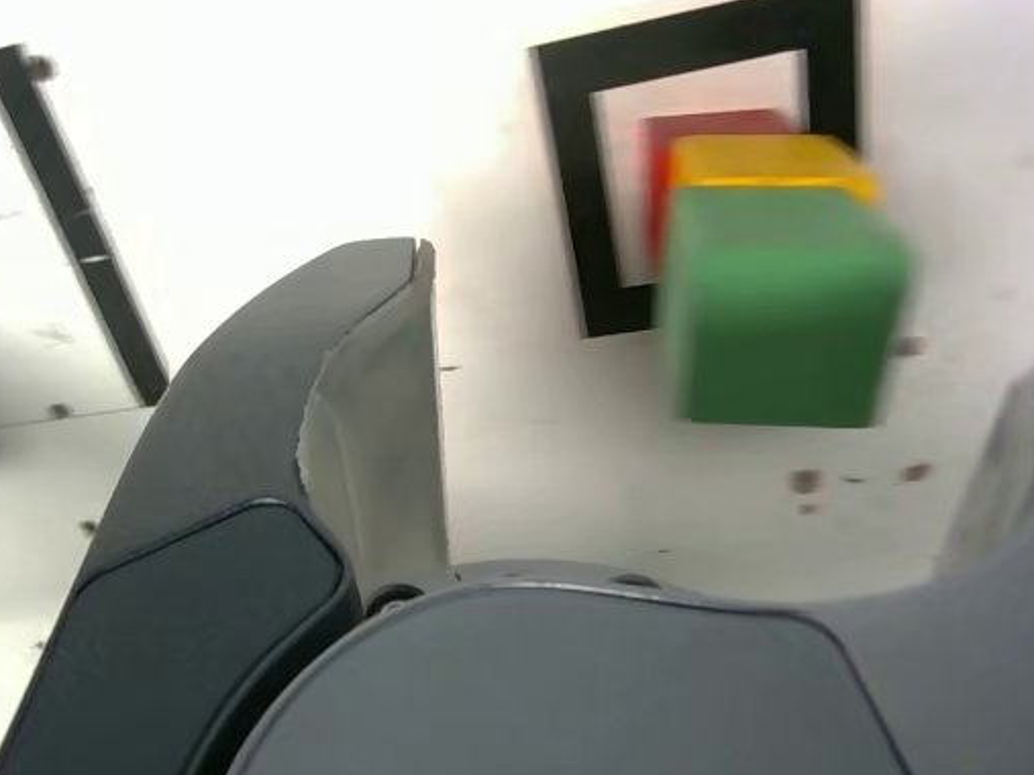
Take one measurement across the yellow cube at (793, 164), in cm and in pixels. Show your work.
True span ~ 4.6 cm
Edges: (674, 154), (869, 171)
Apparent span = sqrt((869 - 674)**2 + (171 - 154)**2) = 196 px
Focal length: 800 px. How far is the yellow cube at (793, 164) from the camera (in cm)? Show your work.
Depth = focal length * true span / apparent span = 800 * 4.6 / 196 = 18.8 cm
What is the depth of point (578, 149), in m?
0.265
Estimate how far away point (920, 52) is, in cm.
23.7
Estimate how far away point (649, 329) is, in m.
0.291
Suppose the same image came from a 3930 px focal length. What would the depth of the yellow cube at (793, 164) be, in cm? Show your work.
Depth = focal length * true span / apparent span = 3930 * 4.6 / 196 = 92.2 cm
